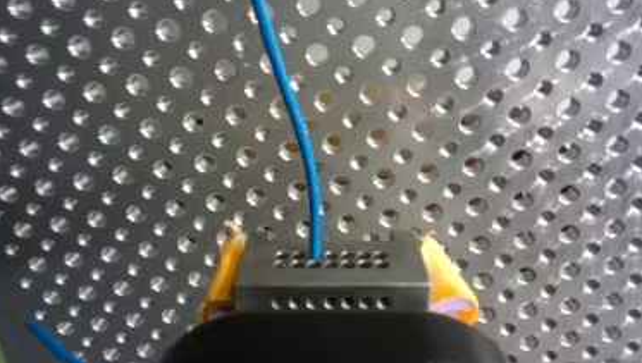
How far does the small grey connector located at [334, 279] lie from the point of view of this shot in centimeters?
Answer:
Approximately 10.6 cm
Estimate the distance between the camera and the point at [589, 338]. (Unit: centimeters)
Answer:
Approximately 26.0 cm
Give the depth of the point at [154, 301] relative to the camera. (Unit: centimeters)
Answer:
Approximately 27.0 cm
